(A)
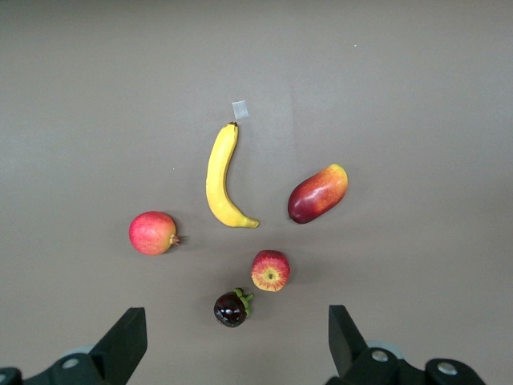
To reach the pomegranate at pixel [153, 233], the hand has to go left.
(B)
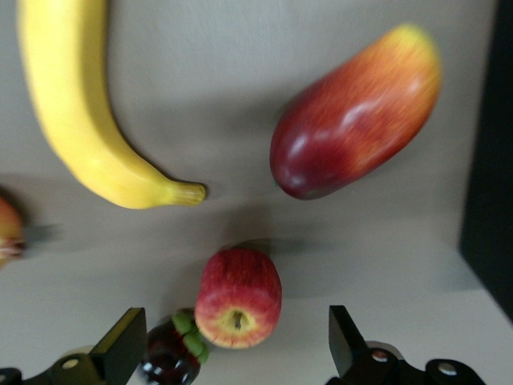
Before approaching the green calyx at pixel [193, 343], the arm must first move 4.9 centimeters left and 8.1 centimeters down.
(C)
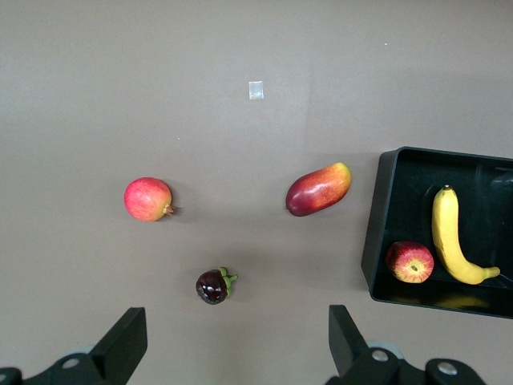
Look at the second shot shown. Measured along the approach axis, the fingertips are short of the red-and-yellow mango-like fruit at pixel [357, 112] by 0.9 centimeters.
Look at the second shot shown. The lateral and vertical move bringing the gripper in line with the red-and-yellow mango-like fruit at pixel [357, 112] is 6.2 centimeters right and 10.6 centimeters up.
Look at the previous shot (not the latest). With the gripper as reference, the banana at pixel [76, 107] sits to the left.
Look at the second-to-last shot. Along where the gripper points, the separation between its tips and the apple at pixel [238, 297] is 5.1 centimeters.
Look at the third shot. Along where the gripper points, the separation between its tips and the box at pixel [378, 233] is 32.2 centimeters.
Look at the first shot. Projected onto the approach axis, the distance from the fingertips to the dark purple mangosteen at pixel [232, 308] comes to 36.7 centimeters.
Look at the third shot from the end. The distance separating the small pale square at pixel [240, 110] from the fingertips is 44.6 centimeters.
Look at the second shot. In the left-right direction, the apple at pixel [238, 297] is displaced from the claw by 0.4 centimeters left.
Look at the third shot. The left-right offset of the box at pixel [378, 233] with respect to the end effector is 19.8 centimeters right.
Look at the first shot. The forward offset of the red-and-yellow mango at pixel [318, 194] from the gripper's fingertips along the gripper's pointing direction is 34.8 centimeters.
